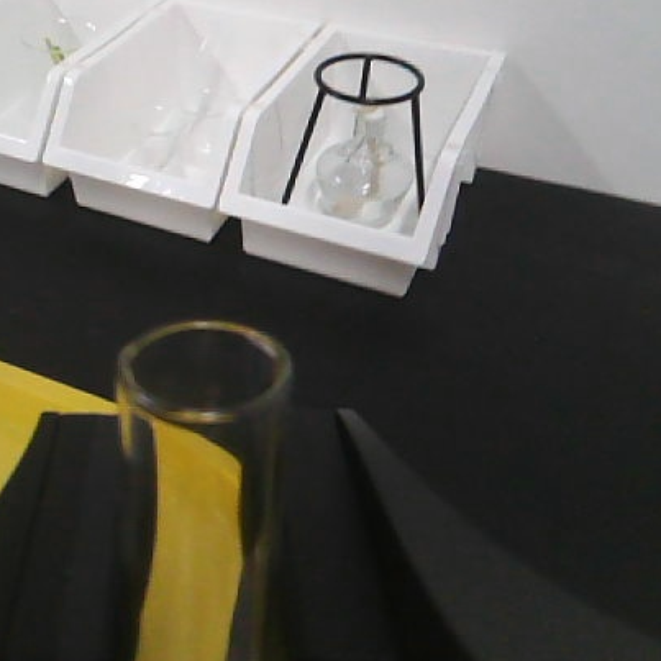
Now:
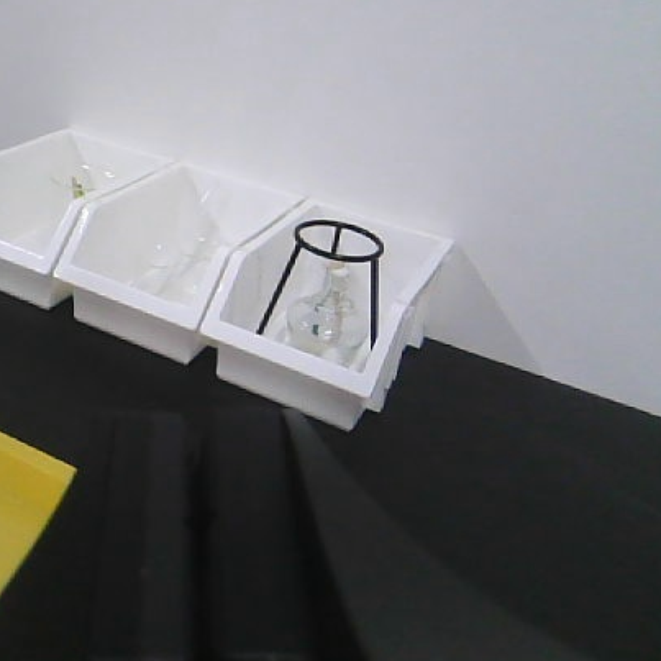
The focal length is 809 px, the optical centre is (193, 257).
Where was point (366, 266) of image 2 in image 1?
[405, 106]
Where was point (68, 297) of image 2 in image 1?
[64, 181]
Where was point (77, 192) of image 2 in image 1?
[56, 56]
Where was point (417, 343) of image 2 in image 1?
[469, 178]
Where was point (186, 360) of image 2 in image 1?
[207, 237]
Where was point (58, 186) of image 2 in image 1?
[33, 50]
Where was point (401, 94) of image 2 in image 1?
out of view
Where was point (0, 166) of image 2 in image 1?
out of view
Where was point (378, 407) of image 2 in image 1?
[432, 265]
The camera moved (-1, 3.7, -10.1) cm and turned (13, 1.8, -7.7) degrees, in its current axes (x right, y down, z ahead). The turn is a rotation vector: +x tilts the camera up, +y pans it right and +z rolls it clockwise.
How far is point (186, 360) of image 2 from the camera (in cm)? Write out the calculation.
In image 1: (207, 237)
Lens distortion: small
Without the rotation = (207, 237) rotated by (-13, -1.8, 7.7) degrees = (172, 423)
Parallax in y = 423 - 360 = 63 px
Pixels from centre = 423 - 257 = 166 px
Depth = (focal length * move down - pixels from centre * move ahead) / parallax = (809 * 3.7 - 166 * (-10.1)) / 63 = (2993.3 - (-1676.6)) / 63 = 4669.9 / 63 = 74.1 cm
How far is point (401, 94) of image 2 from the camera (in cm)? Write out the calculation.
In image 1: out of view, so can't triangulate
Depth by eye ~ 78.0 cm
